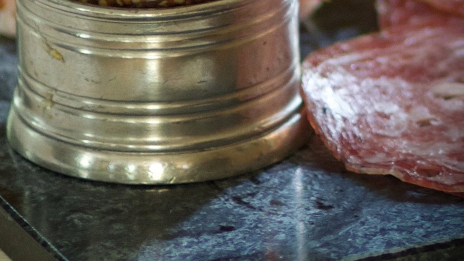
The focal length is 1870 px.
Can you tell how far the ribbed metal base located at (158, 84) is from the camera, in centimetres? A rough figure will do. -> Roughly 40 cm.
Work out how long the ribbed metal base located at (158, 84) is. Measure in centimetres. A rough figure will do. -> Probably 6 cm.
